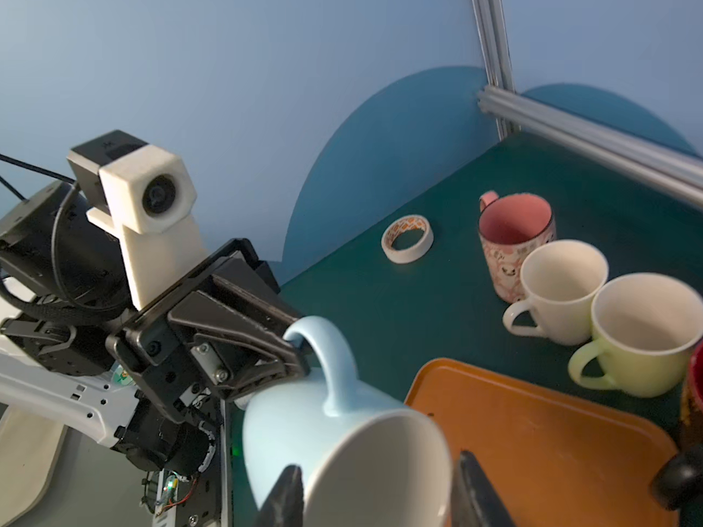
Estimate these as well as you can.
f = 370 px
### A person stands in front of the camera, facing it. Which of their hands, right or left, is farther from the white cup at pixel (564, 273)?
right

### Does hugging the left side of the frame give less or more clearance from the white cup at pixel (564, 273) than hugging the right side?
more

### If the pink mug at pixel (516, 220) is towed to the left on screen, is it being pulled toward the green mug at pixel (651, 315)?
no

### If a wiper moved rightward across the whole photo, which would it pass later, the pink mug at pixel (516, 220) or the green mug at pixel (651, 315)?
the green mug

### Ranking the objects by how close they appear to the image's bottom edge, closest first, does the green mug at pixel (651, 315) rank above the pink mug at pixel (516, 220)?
yes

